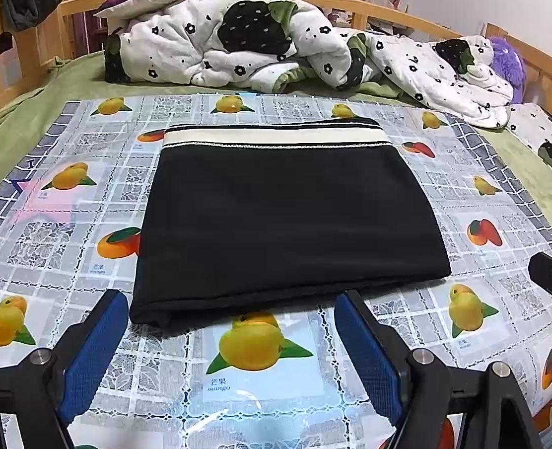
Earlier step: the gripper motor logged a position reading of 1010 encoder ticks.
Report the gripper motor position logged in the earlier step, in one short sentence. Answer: The gripper motor logged a position of 1010 encoder ticks.
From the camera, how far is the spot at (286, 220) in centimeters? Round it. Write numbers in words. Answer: Thirty-one centimetres.
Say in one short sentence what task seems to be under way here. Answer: The gripper seems to be folding or handling a piece of dark fabric laid out flat.
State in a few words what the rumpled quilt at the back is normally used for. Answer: Keeping warm in bed
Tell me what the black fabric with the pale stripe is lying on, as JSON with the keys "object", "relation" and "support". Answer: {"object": "black fabric with a pale stripe", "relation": "on", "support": "fruit-print sheet"}
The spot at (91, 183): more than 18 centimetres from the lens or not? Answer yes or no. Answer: Yes.
